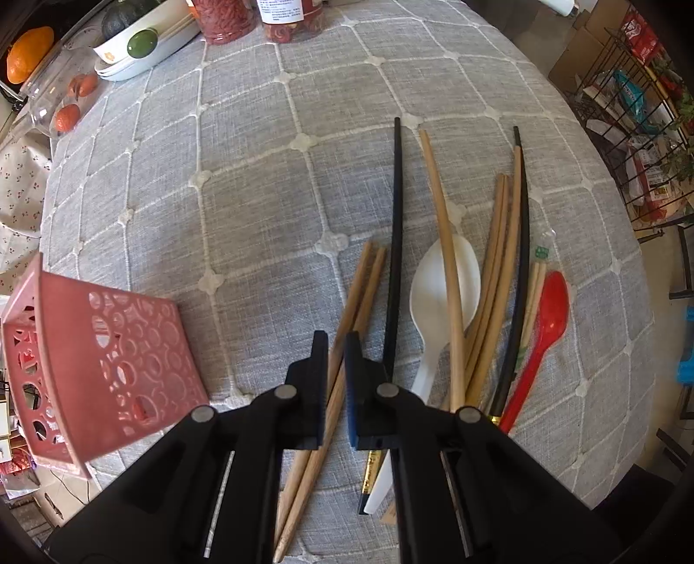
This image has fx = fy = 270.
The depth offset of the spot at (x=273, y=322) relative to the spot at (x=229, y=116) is -2.3cm.
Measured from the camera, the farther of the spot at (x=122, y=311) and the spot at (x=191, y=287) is the spot at (x=191, y=287).
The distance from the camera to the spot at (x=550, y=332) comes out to 11.6cm.
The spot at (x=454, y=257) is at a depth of 12.0cm.
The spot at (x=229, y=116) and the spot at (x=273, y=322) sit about 14.8cm from each other.
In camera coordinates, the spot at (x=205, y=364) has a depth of 13.4cm.
